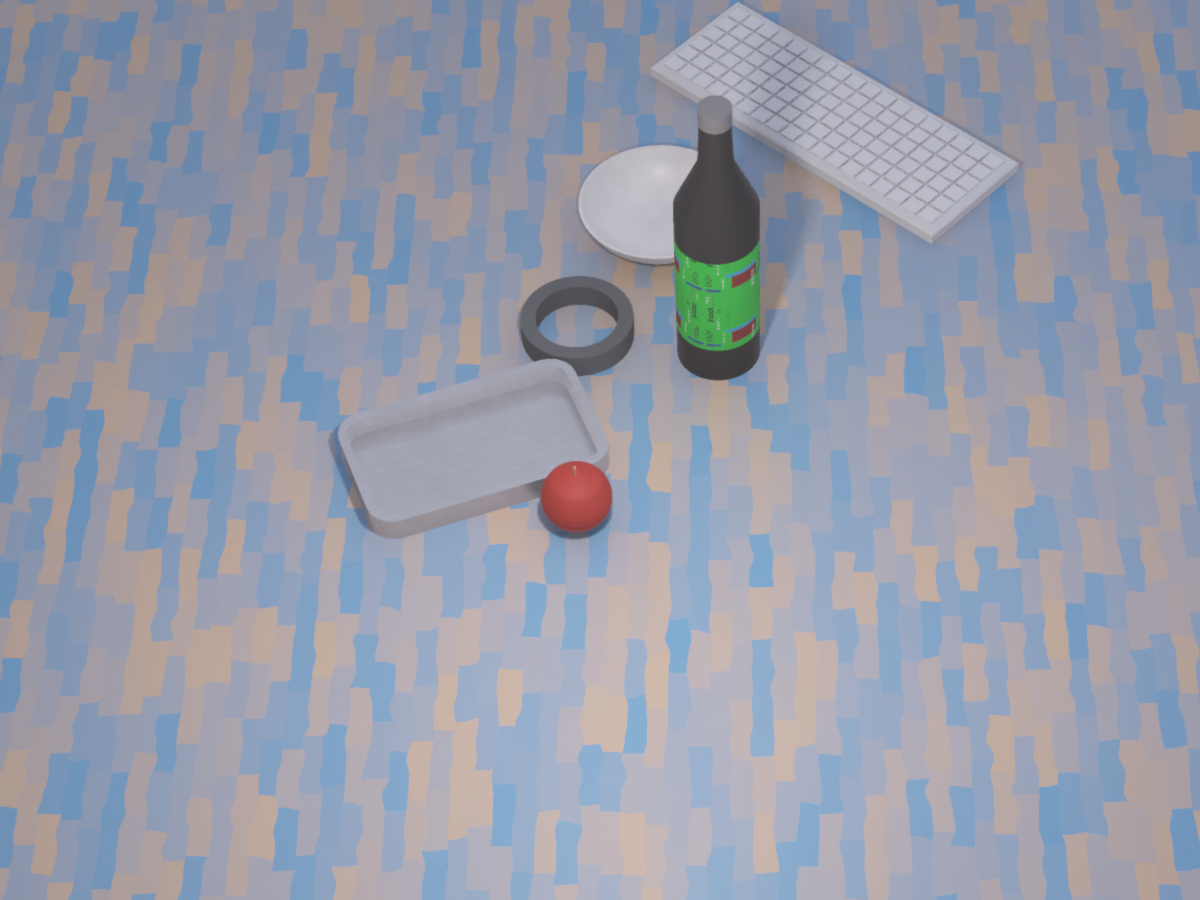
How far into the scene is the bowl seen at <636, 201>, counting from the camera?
The estimated depth of the bowl seen at <636, 201> from the camera is 3.05 metres.
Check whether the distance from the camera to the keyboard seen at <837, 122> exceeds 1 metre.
yes
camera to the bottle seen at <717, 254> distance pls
Seen from the camera, the bottle seen at <717, 254> lies at a depth of 2.78 metres.
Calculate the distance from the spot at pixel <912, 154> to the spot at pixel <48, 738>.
The distance from the spot at pixel <912, 154> to the spot at pixel <48, 738> is 1.00 metres.
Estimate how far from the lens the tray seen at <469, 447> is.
The distance from the camera to the tray seen at <469, 447> comes out to 2.85 metres.
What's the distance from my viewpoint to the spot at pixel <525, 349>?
In camera coordinates, the spot at pixel <525, 349> has a depth of 2.93 metres.
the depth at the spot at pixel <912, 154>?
The camera is separated from the spot at pixel <912, 154> by 3.06 metres.
